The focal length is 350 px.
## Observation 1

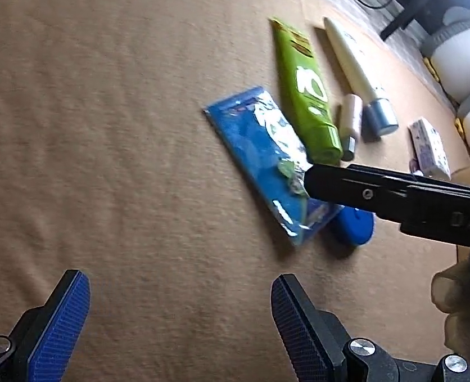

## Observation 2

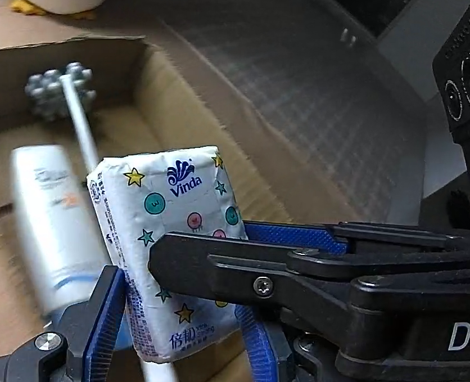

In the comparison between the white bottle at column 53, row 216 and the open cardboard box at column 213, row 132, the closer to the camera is the white bottle.
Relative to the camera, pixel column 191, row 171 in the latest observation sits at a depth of 11.7cm.
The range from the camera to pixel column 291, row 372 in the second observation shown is 7.1cm.
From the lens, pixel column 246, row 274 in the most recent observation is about 8.5cm away.
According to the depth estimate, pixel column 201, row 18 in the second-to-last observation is 25.7cm from the camera.
